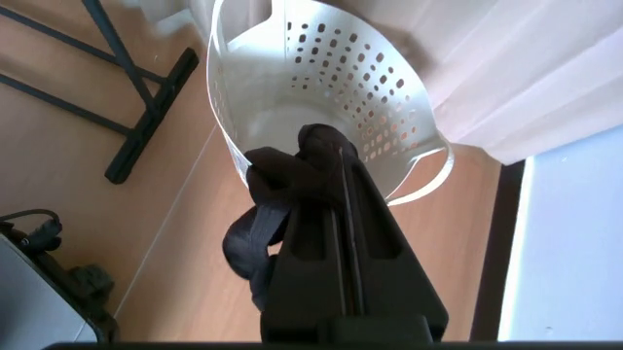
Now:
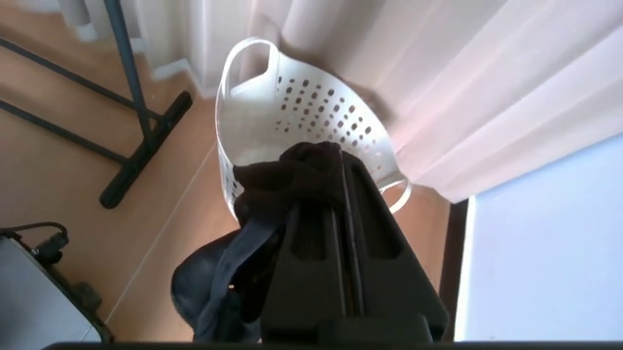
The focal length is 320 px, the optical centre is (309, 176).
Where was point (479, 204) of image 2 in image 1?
[538, 166]
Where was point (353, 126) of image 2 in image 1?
[382, 79]
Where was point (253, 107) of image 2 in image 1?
[260, 62]
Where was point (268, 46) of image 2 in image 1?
out of view
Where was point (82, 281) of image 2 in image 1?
[92, 263]
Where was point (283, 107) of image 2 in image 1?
[298, 60]
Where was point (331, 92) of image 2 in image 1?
[353, 38]
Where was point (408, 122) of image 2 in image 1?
[451, 70]
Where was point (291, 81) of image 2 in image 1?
[304, 26]
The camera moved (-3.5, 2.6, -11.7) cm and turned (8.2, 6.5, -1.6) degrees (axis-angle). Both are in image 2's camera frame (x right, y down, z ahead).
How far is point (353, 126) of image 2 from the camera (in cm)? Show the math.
Match in image 1: (382, 79)
Lens distortion: small
Corrected for the turn = (382, 79) rotated by (-8.2, -6.5, 1.6) degrees = (345, 130)
Parallax in x = 345 − 353 = -8 px, too small to triangulate
Depth ≈ 84.9 cm
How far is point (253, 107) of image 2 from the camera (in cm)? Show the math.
Match in image 1: (260, 62)
Lens distortion: small
Corrected for the turn = (260, 62) rotated by (-8.2, -6.5, 1.6) degrees = (227, 108)
Parallax in x = 227 − 253 = -26 px
Pixels from centre = 227 − 309 = -82 px
Depth = (focal length × move right − pixels from centre × move ahead) ÷ parallax = (320 × (-3.5) − (-82) × (-11.7)) ÷ (-26) = (-1120 − 959.4) ÷ (-26) = -2079.4 ÷ (-26) = 80.0 cm
